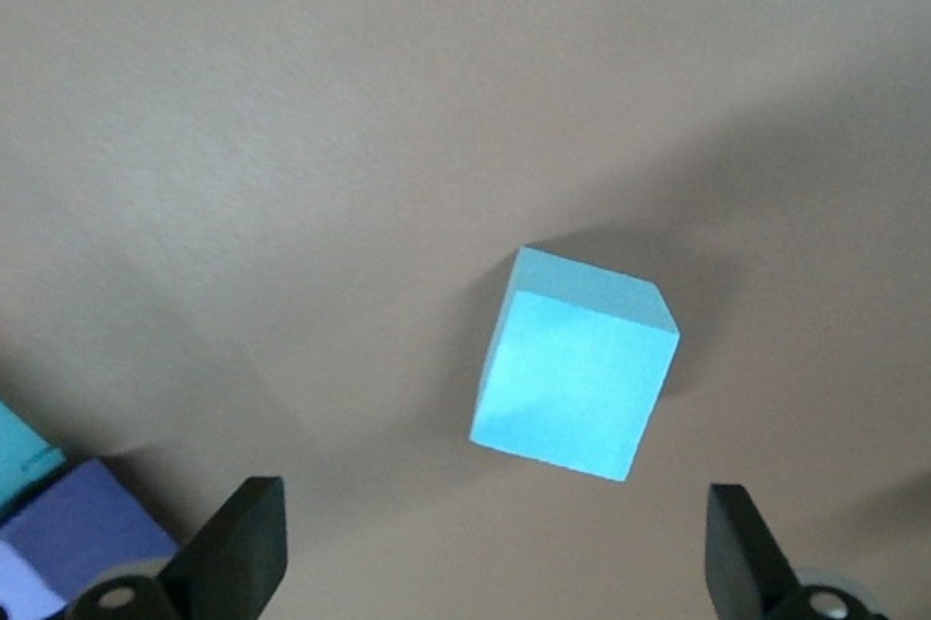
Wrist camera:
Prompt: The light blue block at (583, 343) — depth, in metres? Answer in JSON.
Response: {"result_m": 0.248}

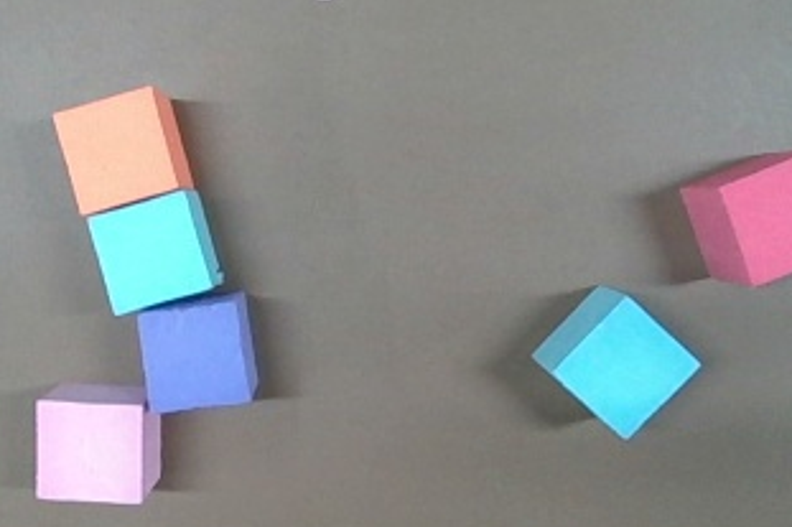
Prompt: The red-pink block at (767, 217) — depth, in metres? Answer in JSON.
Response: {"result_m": 0.551}

